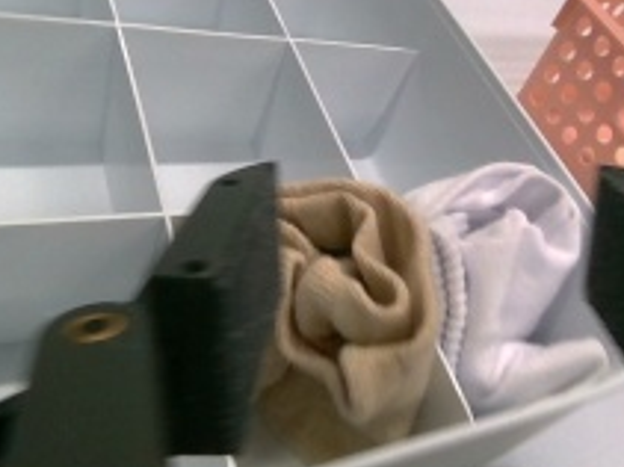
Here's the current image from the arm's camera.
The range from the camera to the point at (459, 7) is forty-three centimetres.
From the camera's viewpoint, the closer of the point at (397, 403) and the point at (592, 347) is the point at (397, 403).
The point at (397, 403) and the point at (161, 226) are eight centimetres apart.
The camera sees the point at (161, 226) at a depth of seventeen centimetres.
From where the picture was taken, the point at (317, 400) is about seventeen centimetres away.
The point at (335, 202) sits seventeen centimetres from the camera.
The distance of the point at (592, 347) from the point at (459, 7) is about thirty-one centimetres.
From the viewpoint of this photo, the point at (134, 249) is eighteen centimetres away.
